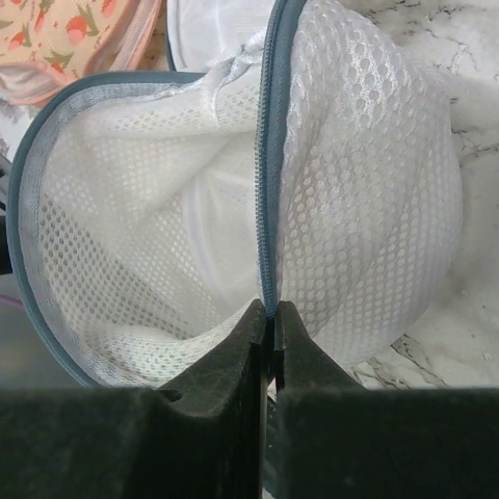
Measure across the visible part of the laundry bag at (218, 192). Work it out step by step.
True size ≈ 18.0 cm
Edge pixels: (7, 215), (458, 166)
Size in pixels = √((458 − 7)² + (215 − 166)²) = 454 px
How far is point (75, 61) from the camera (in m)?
0.336
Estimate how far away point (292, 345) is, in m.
0.102
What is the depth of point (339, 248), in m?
0.143
